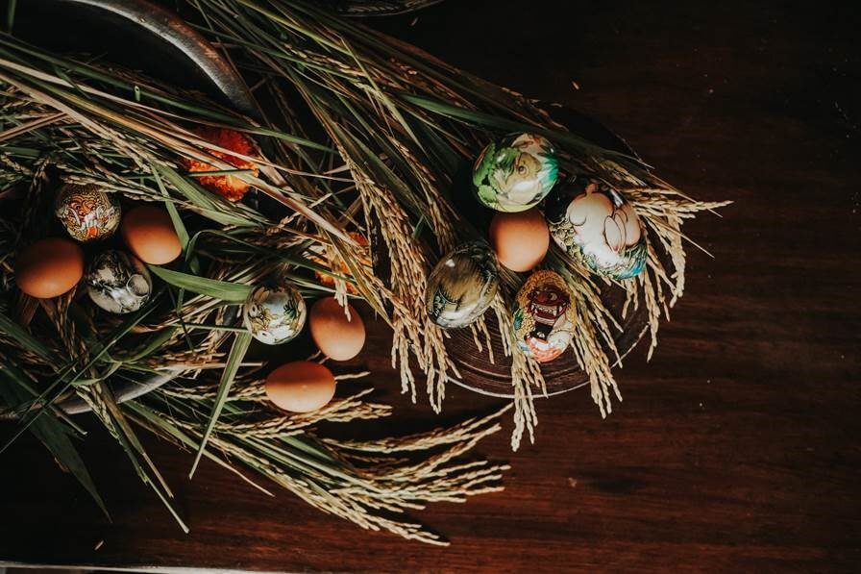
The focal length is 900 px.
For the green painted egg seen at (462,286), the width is 5.1 cm.
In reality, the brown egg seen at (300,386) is 4.3 cm wide.
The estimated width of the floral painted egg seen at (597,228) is 5.9 cm.
